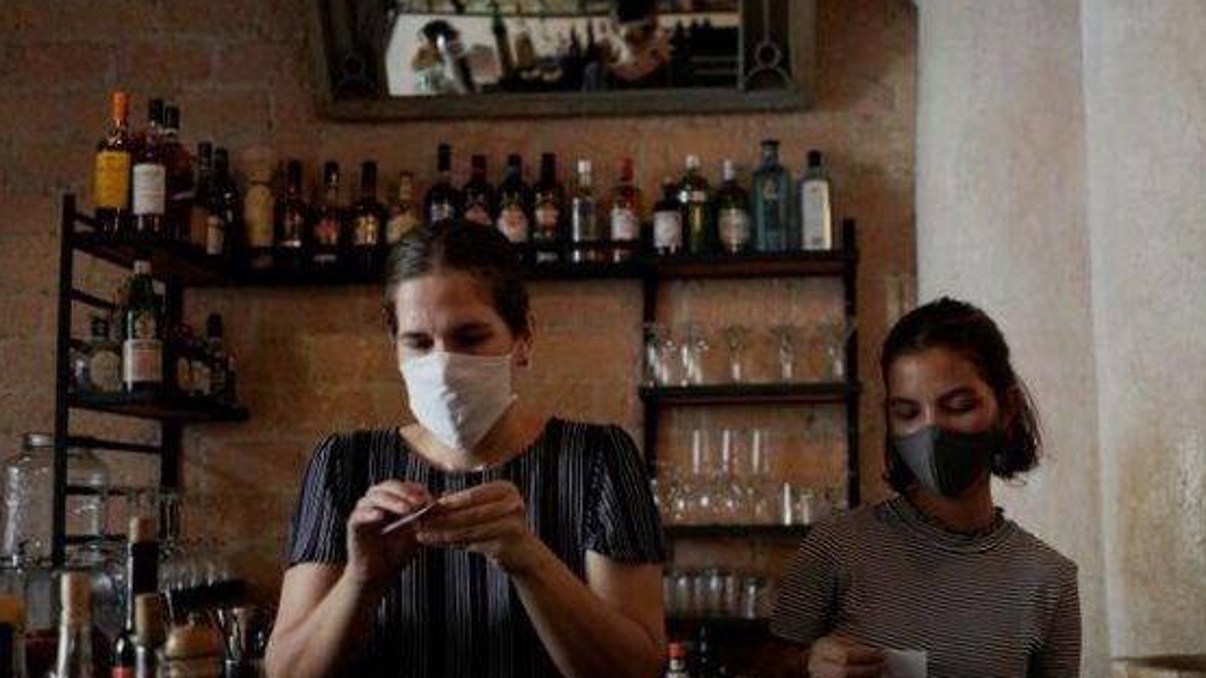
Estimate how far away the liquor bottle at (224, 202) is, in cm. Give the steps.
Edges: (228, 149), (221, 256)
True span ≈ 28.1 cm
Apparent span = √((228 − 221)² + (256 − 149)²) = 107 px
Focal length ≈ 1300 px
Distance = focal length × true span ÷ apparent span = 1300 × 28.1 ÷ 107 = 341.4 cm
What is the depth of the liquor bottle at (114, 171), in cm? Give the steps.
Edges: (114, 91), (109, 233)
True span ≈ 33.9 cm
Apparent span = √((114 − 109)² + (233 − 91)²) = 142 px
Distance = focal length × true span ÷ apparent span = 1300 × 33.9 ÷ 142 = 310.4 cm
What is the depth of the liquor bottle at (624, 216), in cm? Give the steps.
Edges: (626, 157), (626, 262)
True span ≈ 27.1 cm
Apparent span = 262 − 157 = 105 px
Distance = focal length × true span ÷ apparent span = 1300 × 27.1 ÷ 105 = 335.5 cm
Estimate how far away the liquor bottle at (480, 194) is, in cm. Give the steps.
Edges: (478, 153), (478, 222)
True span ≈ 18.1 cm
Apparent span = 222 − 153 = 69 px
Distance = focal length × true span ÷ apparent span = 1300 × 18.1 ÷ 69 = 341.0 cm
